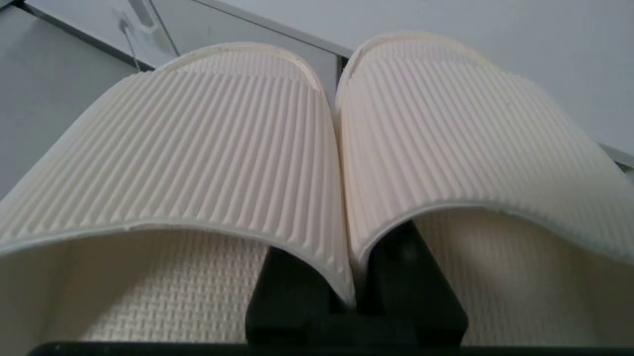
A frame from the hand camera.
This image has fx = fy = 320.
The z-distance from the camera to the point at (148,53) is 112 centimetres.
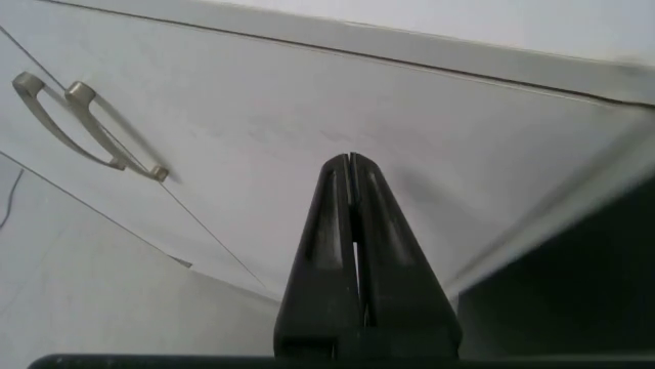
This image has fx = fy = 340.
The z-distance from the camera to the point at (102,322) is 94 centimetres.
